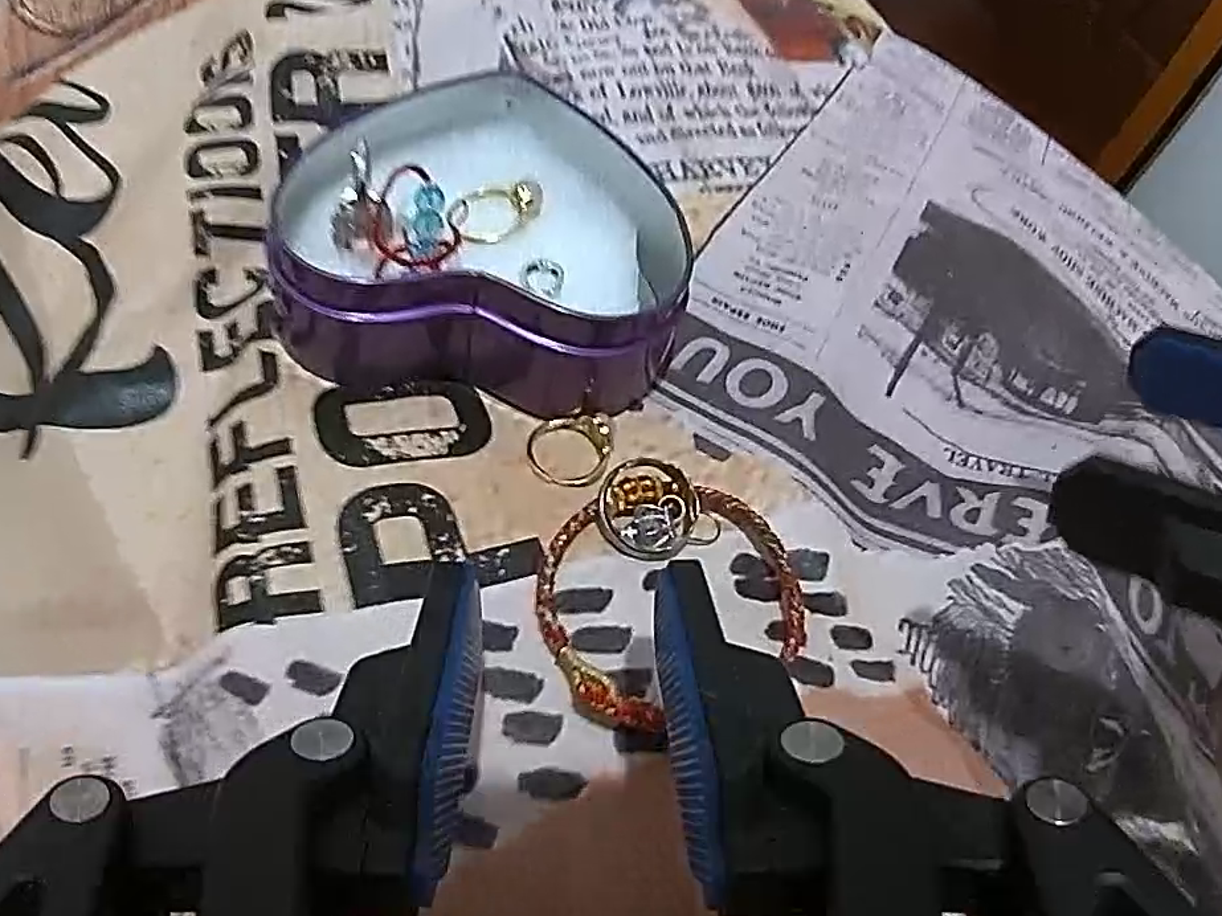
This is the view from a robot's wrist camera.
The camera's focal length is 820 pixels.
Which half of the frame is the worse place to drop a tool that must not touch the part of the newspaper-print cloth seen at x=43, y=322, left or right?
left
Which half of a non-mirrored copy of this photo contains the part of the newspaper-print cloth seen at x=43, y=322, right or left?
left
Hit the purple heart-shaped tin seen at x=358, y=306 sideways toward the farthest side edge of the frame. Which way is that, right or left?
right
